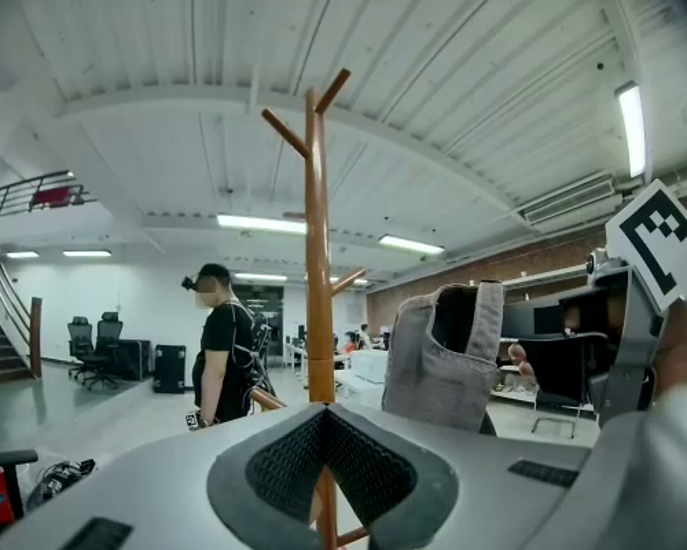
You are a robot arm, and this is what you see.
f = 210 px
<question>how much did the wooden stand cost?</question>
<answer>i can't tell its price from a photo.</answer>
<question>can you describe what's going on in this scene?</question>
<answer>it's a big white indoor workspace with a curved metal ceiling and strip lights. a wooden coat stand is in the middle, with a grey fabric item held up to its right. someone in a black t-shirt and cap stands on the left, and there are office chairs and desks further back.</answer>
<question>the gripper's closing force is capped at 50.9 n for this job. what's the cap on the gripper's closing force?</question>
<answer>50.9 n</answer>
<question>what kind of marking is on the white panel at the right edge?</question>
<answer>it has a black and white blocky square pattern, like a fiducial marker.</answer>
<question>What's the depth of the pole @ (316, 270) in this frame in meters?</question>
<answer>0.25</answer>
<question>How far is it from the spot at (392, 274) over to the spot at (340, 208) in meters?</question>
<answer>2.98</answer>
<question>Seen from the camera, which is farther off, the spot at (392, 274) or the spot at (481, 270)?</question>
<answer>spot at (392, 274)</answer>
